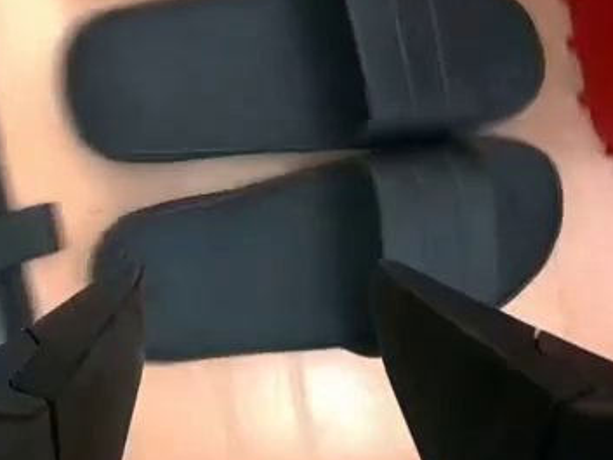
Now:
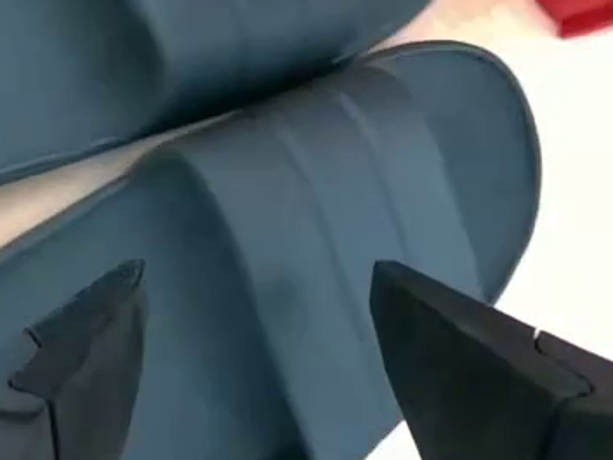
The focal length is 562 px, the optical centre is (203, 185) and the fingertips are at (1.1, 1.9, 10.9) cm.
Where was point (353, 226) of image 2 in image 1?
[436, 233]
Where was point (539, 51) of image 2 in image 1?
[586, 158]
